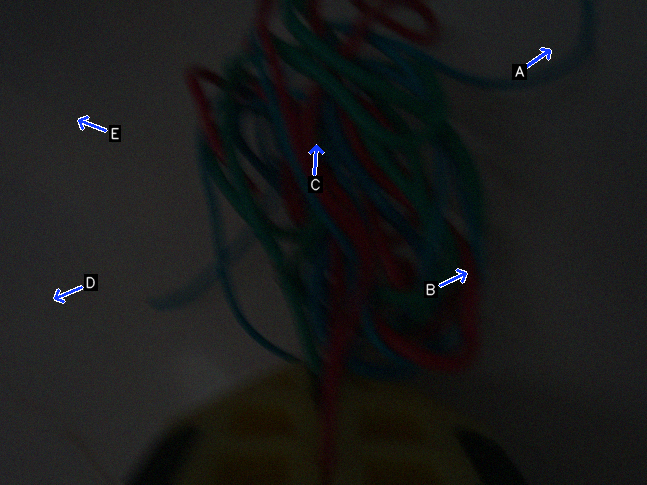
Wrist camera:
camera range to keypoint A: 11.0 centimetres
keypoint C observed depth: 8.2 centimetres
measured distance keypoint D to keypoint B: 13.7 centimetres
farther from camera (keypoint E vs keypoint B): keypoint E
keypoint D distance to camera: 13.9 centimetres
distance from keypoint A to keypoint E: 17.2 centimetres
